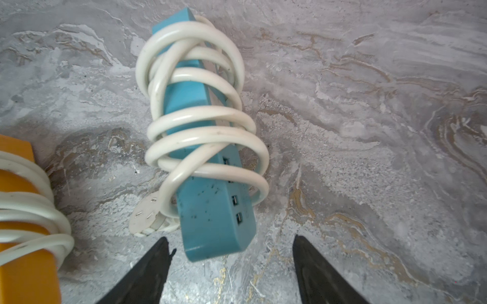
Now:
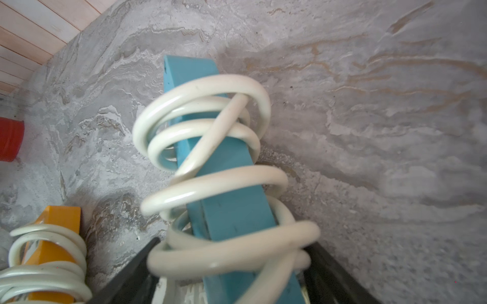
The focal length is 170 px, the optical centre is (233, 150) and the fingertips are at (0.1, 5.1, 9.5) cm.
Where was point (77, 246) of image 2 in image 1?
[44, 180]
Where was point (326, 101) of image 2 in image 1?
[316, 76]
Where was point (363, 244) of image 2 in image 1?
[329, 163]
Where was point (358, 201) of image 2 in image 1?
[328, 139]
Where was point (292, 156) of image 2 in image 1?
[292, 109]
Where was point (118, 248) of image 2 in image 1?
[107, 184]
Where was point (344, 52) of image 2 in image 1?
[329, 47]
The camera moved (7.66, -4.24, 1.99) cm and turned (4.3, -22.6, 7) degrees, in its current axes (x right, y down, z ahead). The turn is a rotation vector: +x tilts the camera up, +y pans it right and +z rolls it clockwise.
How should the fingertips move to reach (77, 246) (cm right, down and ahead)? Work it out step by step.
Match in image 1: (44, 180)
Lens distortion: small
Without the rotation = (44, 180) rotated by (-4.3, 22.6, -7) degrees = (154, 198)
Shift in x = 154 - 77 = 77 px
Pixels from centre = 154 - 233 = -79 px
Depth = (focal length * move right - pixels from centre * move ahead) / shift = (170 * 7.66 - (-79) * 1.99) / 77 = (1302.2 - (-157.21)) / 77 = 1459.41 / 77 = 19.0 cm
Right of the camera ≈ -17.4 cm
Down from the camera ≈ 10.1 cm
Offset = (right, down, depth) - fingertips = (-17.4, 10.1, 19.0) - (0.1, 5.1, 9.5) = (-17.5, 5.0, 9.5) cm
Between the fingers? no
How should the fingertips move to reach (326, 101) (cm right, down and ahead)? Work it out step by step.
Match in image 1: (316, 76)
Lens distortion: small
Without the rotation = (316, 76) rotated by (-4.3, 22.6, -7) degrees = (406, 52)
Shift in x = 406 - 326 = 80 px
Pixels from centre = 406 - 233 = 173 px
Depth = (focal length * move right - pixels from centre * move ahead) / shift = (170 * 7.66 - 173 * 1.99) / 80 = (1302.2 - 344.27) / 80 = 957.93 / 80 = 12.0 cm
Right of the camera ≈ 6.6 cm
Down from the camera ≈ -3.2 cm
Offset = (right, down, depth) - fingertips = (6.6, -3.2, 12.0) - (0.1, 5.1, 9.5) = (6.5, -8.3, 2.5) cm
Between the fingers? no
